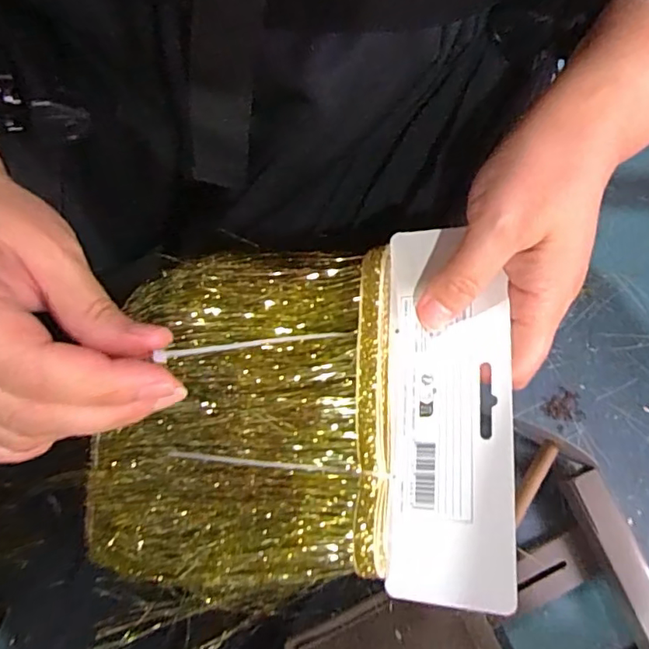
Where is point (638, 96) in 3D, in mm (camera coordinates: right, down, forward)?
(129, -93, 227)

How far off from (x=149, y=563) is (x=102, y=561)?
1.36 inches

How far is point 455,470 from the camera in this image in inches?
9.31

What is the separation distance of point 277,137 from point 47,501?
70.9cm

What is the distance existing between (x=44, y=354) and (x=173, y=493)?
0.14 meters

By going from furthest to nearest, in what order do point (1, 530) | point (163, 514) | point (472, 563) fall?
point (1, 530) > point (163, 514) > point (472, 563)

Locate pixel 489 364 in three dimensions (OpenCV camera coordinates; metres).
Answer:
(0.072, 0.017, 0.242)

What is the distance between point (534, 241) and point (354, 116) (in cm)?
11.8

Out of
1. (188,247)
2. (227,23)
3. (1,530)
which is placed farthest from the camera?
(1,530)

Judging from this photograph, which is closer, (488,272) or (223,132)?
(488,272)

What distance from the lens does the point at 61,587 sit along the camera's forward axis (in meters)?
0.85

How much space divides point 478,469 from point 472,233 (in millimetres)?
98

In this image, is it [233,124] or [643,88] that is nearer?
[643,88]

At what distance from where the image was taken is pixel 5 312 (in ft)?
0.55

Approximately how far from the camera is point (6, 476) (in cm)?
72.0

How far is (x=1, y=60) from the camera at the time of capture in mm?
268

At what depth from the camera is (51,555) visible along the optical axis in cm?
85.3

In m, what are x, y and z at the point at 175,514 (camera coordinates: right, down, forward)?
(-0.074, 0.095, 0.277)

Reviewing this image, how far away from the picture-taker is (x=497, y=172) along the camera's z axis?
0.23 meters

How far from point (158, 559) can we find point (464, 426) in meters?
0.17

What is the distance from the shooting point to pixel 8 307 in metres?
0.17

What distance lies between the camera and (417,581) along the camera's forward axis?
0.23 meters

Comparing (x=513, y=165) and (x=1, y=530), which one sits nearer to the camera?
(x=513, y=165)
